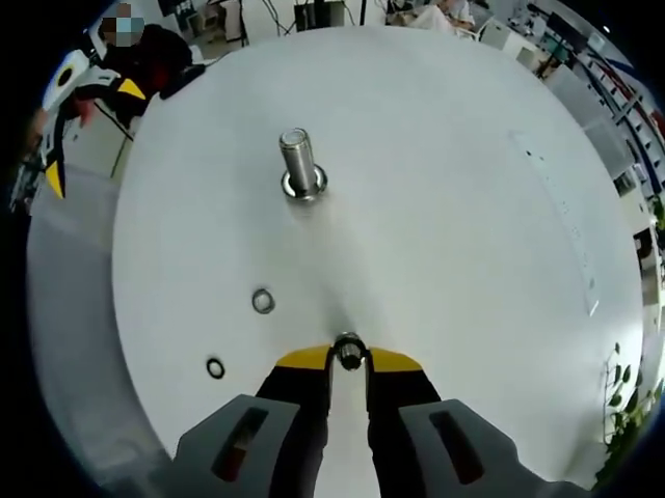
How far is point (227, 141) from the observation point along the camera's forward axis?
0.200 m

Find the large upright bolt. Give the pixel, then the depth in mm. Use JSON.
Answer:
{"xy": [302, 167], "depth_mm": 137}

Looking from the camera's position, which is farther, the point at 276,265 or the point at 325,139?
the point at 325,139

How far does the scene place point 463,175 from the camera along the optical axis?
18.8 cm

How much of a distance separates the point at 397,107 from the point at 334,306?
0.756 feet

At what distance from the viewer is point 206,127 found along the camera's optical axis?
0.210 metres

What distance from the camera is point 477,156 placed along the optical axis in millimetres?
197

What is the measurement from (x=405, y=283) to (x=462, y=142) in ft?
0.589

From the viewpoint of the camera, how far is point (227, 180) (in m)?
0.186

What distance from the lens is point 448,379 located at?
0.462 ft

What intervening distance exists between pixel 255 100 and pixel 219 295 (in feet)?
0.791

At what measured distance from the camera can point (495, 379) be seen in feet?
0.452

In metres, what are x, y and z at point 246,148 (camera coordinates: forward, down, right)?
(0.196, -0.109, -0.097)

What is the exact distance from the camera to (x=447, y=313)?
0.155 metres

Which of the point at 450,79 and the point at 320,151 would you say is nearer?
the point at 320,151

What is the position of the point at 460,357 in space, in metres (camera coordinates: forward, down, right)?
(0.145, 0.084, 0.098)

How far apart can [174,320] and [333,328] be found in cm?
14.4

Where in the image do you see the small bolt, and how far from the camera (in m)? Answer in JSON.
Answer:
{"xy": [350, 352], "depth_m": 0.112}
